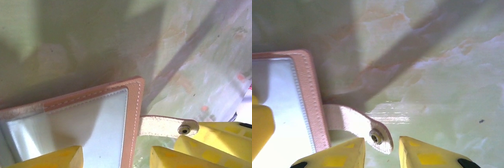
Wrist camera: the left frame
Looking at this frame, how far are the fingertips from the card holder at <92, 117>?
Close to 20mm.

